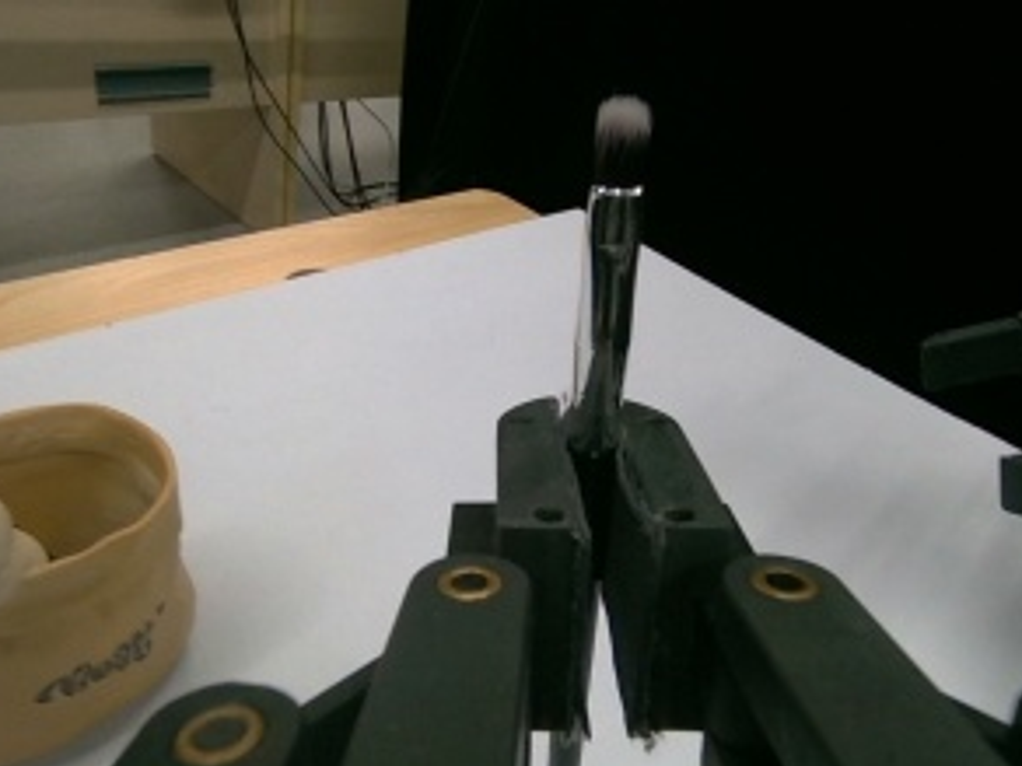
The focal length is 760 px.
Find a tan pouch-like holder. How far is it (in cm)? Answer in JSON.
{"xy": [12, 666], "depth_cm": 19.7}
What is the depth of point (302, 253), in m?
0.538
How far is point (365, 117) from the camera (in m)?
1.923
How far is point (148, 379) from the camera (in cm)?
37.0
